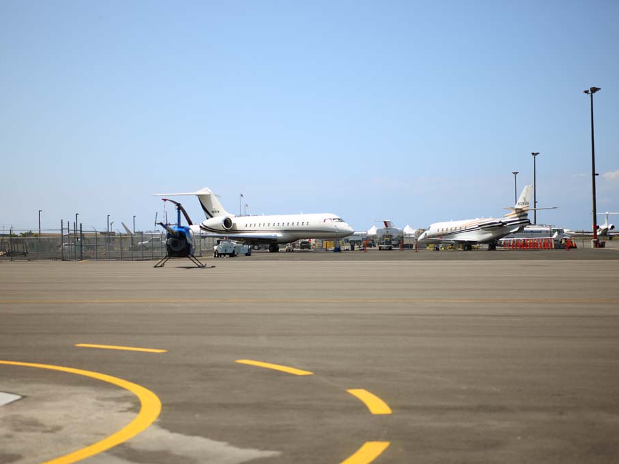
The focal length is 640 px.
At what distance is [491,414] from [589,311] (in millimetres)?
7917

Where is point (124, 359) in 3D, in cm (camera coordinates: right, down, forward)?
(-223, 154, 764)

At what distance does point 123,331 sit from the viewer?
32.7ft

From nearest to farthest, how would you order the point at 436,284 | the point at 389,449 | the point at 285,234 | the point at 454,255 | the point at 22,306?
the point at 389,449 < the point at 22,306 < the point at 436,284 < the point at 454,255 < the point at 285,234

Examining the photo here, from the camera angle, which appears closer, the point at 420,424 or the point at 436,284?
the point at 420,424

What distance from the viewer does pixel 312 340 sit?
353 inches

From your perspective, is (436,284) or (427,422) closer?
(427,422)

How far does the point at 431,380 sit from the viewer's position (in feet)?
20.8

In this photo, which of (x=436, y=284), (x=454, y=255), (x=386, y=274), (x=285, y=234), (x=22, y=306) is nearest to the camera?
(x=22, y=306)

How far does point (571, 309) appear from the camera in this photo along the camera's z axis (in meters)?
12.4

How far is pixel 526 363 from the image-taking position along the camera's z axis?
7159 mm

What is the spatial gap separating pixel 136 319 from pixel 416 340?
209 inches

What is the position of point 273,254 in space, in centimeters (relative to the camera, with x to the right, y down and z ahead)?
(-334, 208, 5898)

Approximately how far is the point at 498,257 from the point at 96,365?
38.8 meters

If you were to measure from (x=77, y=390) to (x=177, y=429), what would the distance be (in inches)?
71.0

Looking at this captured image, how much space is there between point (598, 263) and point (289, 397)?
3102 centimetres

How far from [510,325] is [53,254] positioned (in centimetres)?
4694

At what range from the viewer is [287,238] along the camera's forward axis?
64.2 m

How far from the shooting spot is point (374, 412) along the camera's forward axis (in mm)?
5198

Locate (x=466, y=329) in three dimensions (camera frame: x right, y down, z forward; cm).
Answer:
(242, 151, 983)

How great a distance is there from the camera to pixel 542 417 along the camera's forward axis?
16.5 feet

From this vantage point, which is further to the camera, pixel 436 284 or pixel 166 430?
pixel 436 284

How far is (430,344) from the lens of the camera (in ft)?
27.9
